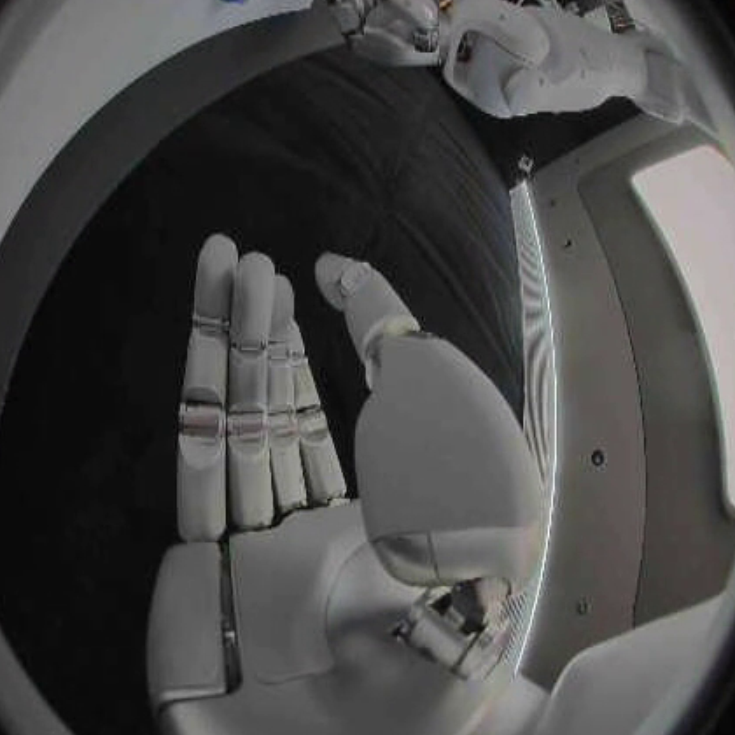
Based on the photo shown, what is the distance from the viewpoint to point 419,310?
0.91 meters

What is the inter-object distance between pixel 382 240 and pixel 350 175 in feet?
0.74

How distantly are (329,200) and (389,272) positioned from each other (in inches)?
11.38

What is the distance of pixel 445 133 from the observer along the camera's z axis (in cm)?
134.2

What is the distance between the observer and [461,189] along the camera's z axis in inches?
52.29

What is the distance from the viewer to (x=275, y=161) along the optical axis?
1.819 feet

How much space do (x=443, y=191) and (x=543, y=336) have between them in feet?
4.28

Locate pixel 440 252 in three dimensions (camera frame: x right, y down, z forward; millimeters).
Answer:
(350, -435, 1055)

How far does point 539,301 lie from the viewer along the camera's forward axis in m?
1.79

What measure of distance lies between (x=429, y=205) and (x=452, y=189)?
0.36 m

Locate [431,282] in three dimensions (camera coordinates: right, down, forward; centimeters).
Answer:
(27.9, -29.2, 98.3)

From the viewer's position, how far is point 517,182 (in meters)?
2.31

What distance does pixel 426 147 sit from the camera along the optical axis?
3.699 ft

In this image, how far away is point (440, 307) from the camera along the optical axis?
3.300ft

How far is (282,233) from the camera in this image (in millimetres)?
566

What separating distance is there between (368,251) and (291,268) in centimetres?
30.2

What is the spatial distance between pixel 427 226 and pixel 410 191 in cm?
15.3

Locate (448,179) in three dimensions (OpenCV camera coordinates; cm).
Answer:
(51.5, -92.2, 124.3)
